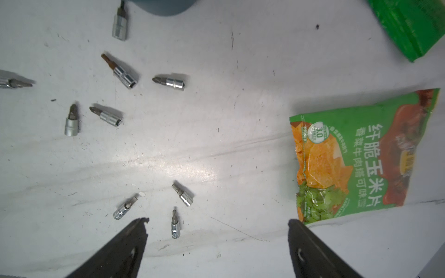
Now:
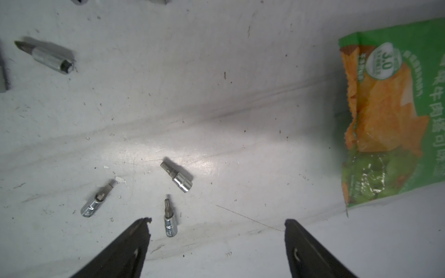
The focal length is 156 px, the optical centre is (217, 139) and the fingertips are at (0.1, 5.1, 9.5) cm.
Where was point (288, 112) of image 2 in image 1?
[262, 155]
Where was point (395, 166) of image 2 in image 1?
[329, 198]
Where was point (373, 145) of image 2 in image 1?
[315, 183]
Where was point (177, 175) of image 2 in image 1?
[183, 193]
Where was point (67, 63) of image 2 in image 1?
[119, 120]
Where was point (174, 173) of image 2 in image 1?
[181, 192]
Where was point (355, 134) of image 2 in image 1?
[305, 174]
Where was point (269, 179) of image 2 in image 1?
[249, 200]
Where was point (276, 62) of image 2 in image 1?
[253, 123]
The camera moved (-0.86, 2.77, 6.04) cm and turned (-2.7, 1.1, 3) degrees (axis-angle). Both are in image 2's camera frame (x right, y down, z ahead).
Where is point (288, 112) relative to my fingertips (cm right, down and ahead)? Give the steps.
In image 1: (262, 155)
Lens distortion: small, but non-square pixels can throw off triangulation
Depth by eye ~ 13.2 cm
Right of the camera ~ 6.0 cm
Down from the camera ~ -2.1 cm
Offset = (right, down, depth) - fingertips = (6.0, -2.1, 13.2) - (0.1, 5.1, 9.5) = (5.9, -7.2, 3.7) cm
Would the fingertips close on that exact spot? no
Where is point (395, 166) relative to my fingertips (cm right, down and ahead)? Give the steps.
In image 1: (329, 198)
Lens distortion: small
Without the rotation = (329, 198) rotated by (2.7, -1.1, -3) degrees = (325, 183)
Parallax in x = 325 - 395 = -70 px
Pixels from centre = 325 - 217 = 108 px
Depth = (focal length * move right - pixels from centre * move ahead) / parallax = (156 * (-0.86) - 108 * 6.04) / (-70) = (-134.16 - 652.32) / (-70) = -786.48 / (-70) = 11.2 cm
Right of the camera = (x - centre x) * depth / focal length = (395 - 217) * 11.2 / 156 = 12.8 cm
Down from the camera = (y - centre y) * depth / focal length = (166 - 139) * 11.2 / 156 = 1.9 cm
Offset = (right, down, depth) - fingertips = (12.8, 1.9, 11.2) - (0.1, 5.1, 9.5) = (12.7, -3.2, 1.7) cm
Would the fingertips close on that exact spot? no
